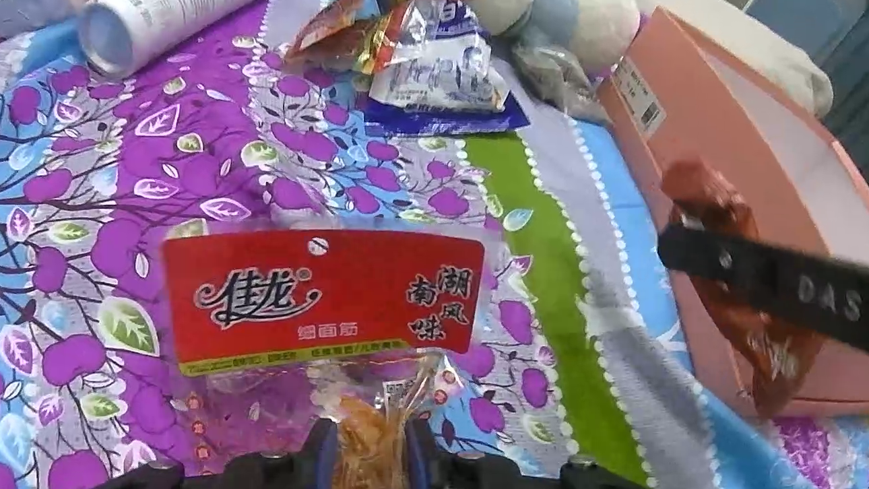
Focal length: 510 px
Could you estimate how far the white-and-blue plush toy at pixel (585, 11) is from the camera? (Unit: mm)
345
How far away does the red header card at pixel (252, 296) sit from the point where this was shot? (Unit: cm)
15.5
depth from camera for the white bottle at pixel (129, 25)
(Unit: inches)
9.2
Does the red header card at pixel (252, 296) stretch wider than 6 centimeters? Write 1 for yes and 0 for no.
0
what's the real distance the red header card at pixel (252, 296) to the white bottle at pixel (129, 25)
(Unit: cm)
20.8
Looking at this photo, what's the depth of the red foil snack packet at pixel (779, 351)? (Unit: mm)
149
